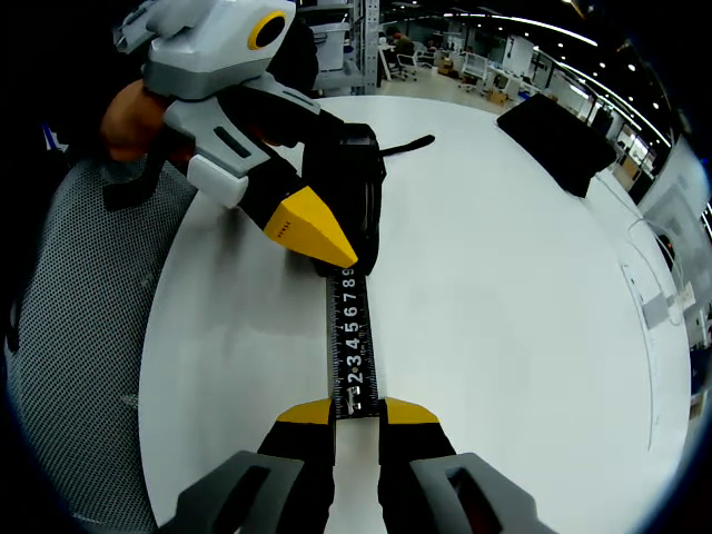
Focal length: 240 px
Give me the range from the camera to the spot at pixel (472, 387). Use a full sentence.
The spot at pixel (472, 387) has a depth from the camera of 5.0 inches.

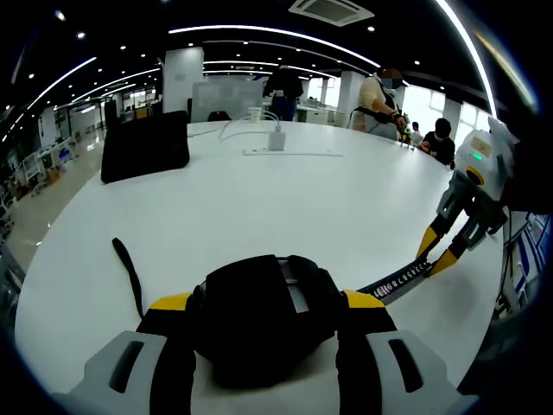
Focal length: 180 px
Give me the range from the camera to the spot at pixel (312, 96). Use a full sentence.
The spot at pixel (312, 96) has a depth from the camera of 208.6 inches.

